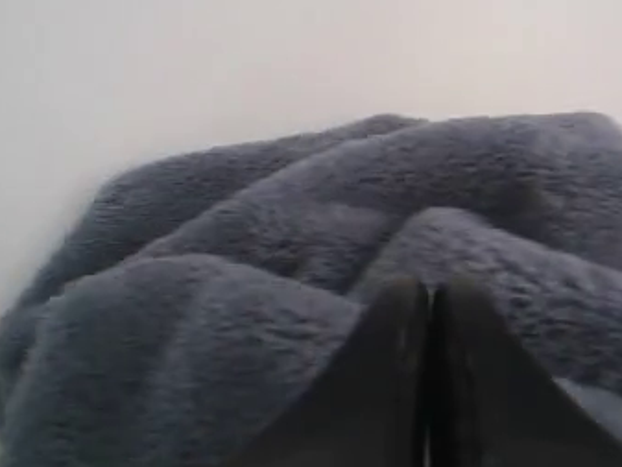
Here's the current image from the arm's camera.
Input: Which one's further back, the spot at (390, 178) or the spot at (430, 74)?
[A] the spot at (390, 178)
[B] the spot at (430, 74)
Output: B
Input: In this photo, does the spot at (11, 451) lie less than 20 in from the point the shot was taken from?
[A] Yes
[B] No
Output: A
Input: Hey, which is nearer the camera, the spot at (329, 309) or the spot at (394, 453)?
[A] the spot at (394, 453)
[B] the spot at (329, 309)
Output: A
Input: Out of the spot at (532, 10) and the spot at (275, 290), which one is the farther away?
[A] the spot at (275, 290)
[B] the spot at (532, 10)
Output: B
